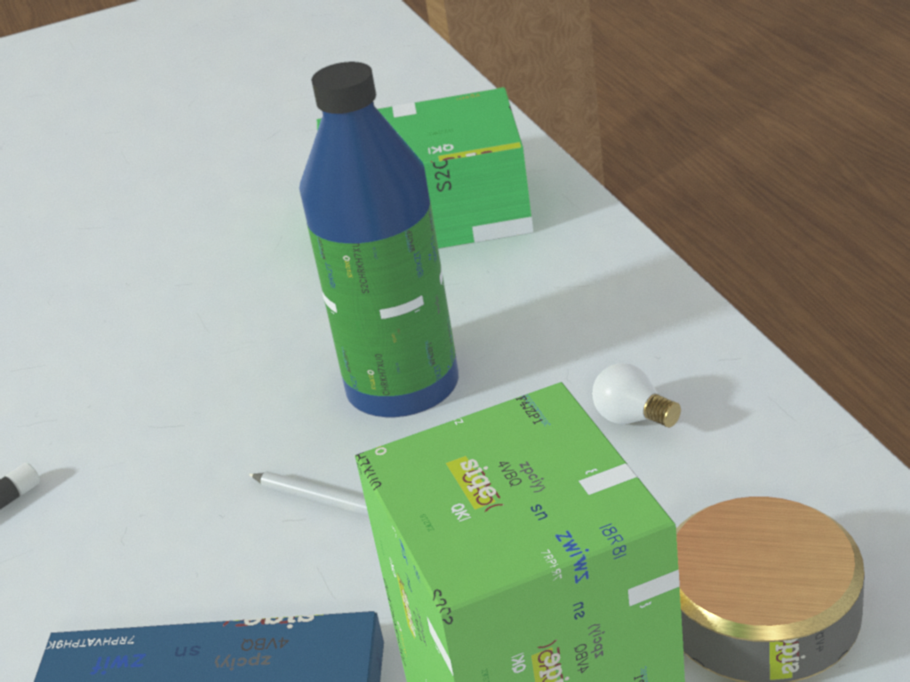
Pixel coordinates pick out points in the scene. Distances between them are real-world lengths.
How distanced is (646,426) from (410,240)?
6.16 inches

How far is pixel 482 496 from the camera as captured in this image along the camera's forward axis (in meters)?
0.40

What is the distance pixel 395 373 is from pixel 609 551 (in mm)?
381

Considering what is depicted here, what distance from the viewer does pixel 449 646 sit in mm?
377

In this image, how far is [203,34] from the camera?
4.077ft

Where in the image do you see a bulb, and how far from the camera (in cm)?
(632,397), 72.0 cm

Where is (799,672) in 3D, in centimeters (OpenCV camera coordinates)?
(14.2, 13.7, 58.5)

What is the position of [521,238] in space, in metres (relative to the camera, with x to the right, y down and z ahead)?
(0.042, -0.065, 0.902)

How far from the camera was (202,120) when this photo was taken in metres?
1.10

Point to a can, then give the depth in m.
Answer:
[768,590], 0.589 m

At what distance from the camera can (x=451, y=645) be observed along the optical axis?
377 mm

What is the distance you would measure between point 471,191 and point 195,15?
0.51m

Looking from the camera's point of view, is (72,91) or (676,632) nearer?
(676,632)

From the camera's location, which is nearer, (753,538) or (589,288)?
(753,538)

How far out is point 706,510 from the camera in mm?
631

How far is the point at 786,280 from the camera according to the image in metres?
1.90

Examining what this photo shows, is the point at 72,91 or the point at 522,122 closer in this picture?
the point at 522,122

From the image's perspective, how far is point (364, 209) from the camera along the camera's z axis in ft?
2.28

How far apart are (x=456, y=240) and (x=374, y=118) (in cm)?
21.6
